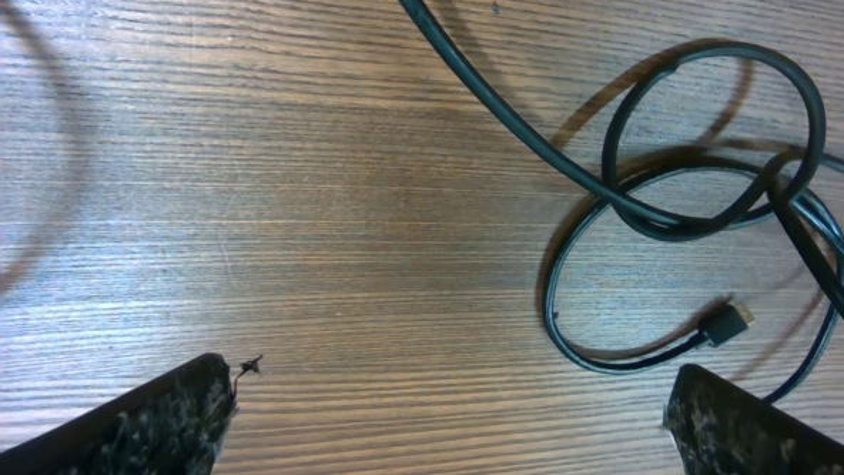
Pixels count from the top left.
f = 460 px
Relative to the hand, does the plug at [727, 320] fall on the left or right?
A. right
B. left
A. right

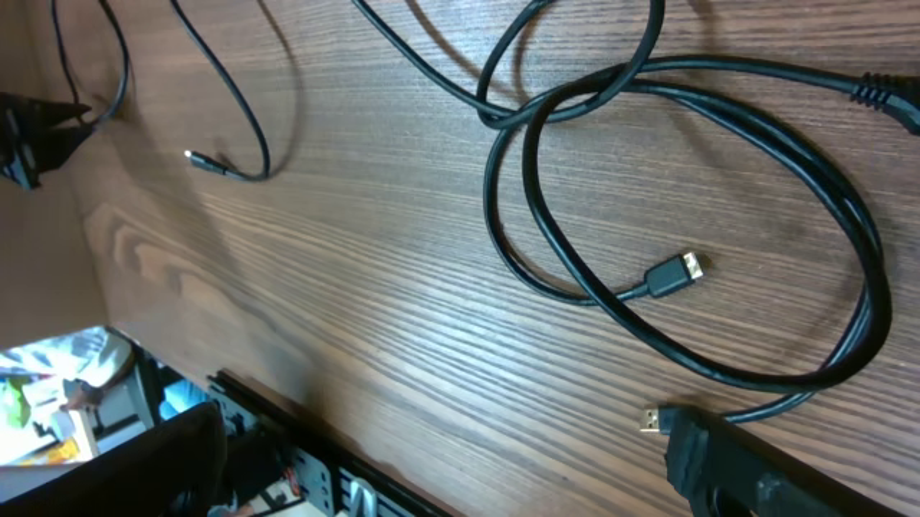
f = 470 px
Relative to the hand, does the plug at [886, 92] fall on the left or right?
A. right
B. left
A. right

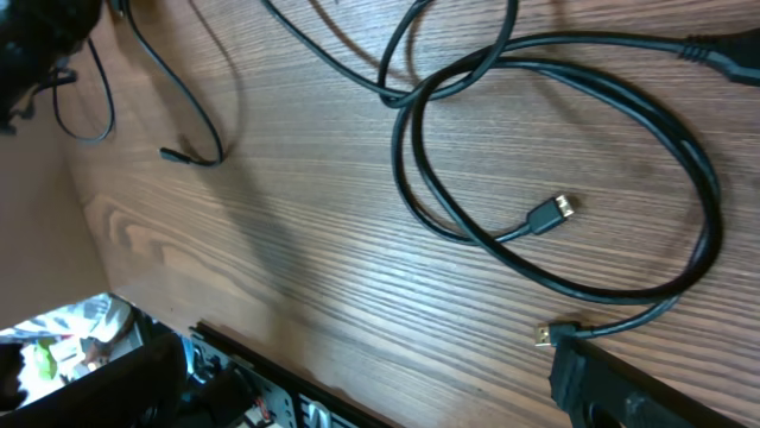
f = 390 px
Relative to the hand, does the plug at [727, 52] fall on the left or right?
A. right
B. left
A. right

